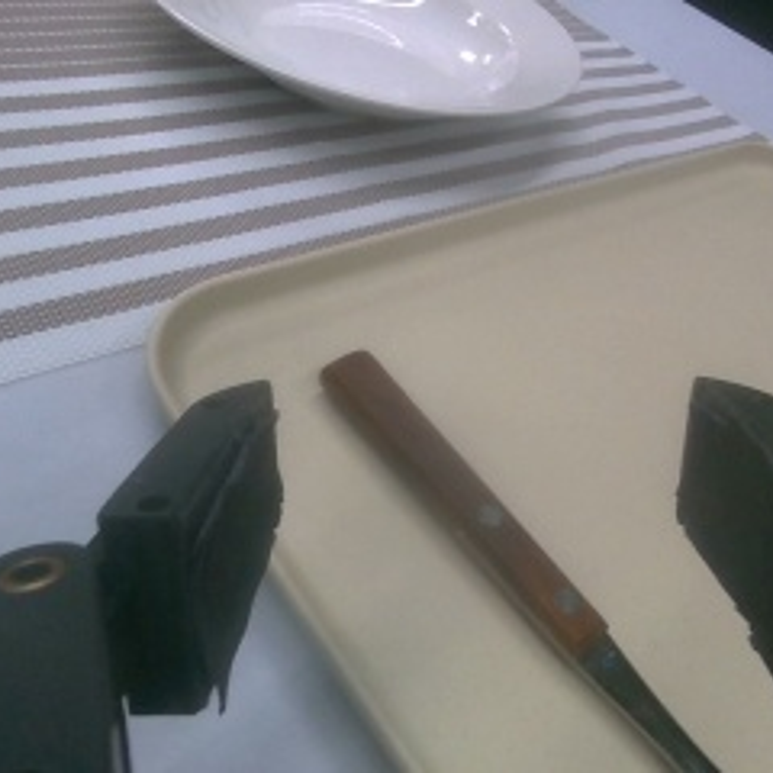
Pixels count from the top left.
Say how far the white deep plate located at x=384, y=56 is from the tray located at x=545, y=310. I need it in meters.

0.185

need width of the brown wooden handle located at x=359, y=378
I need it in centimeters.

1.4

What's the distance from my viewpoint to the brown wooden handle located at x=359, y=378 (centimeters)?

19.7

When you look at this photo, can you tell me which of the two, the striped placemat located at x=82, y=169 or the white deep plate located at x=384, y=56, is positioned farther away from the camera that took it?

white deep plate

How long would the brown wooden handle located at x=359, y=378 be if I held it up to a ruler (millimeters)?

99

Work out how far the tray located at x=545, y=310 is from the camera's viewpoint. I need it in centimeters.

25.4

